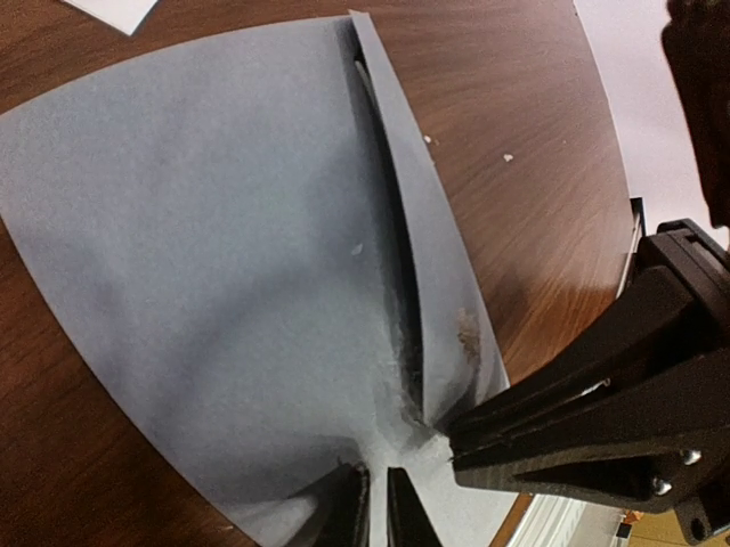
Operator: How much distance lies between the surface at column 282, row 415 and the surface at column 556, row 60, point to point? Reply in plain English.
Robot: It's about 12.0 inches.
Operator: I'm trying to tell which is farther from the camera, the surface at column 630, row 30 or the surface at column 476, row 51. Reply in plain English.
Robot: The surface at column 630, row 30 is farther.
Operator: In this photo, does the surface at column 413, row 146 lie less than 2 inches from the point the shot was taken from?
Robot: No
